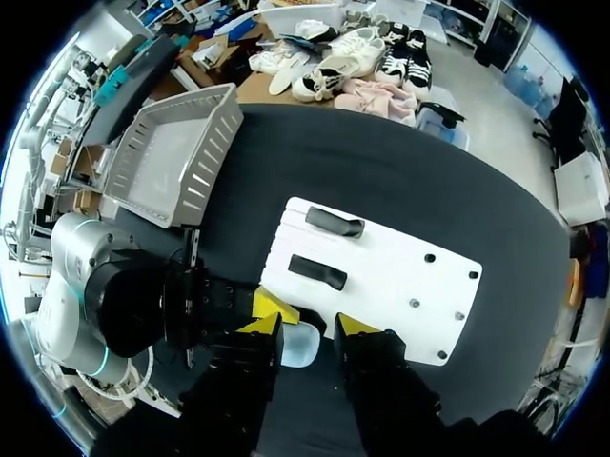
Point to any box, then give the depth in inches.
[167, 157], 13.4 inches
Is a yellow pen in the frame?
no
